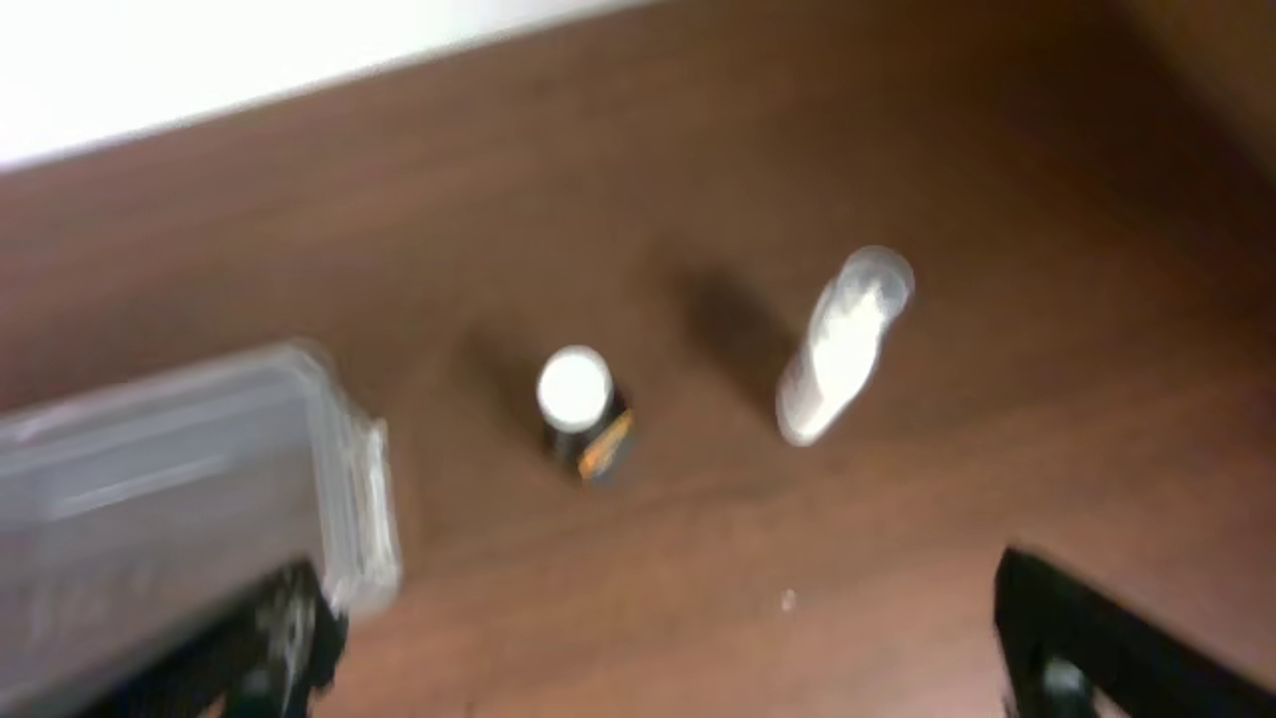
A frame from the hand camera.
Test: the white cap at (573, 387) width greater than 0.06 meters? No.
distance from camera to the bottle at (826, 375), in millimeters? 309
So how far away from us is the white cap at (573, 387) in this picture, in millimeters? 294
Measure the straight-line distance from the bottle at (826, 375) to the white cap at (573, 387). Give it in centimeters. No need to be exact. 12
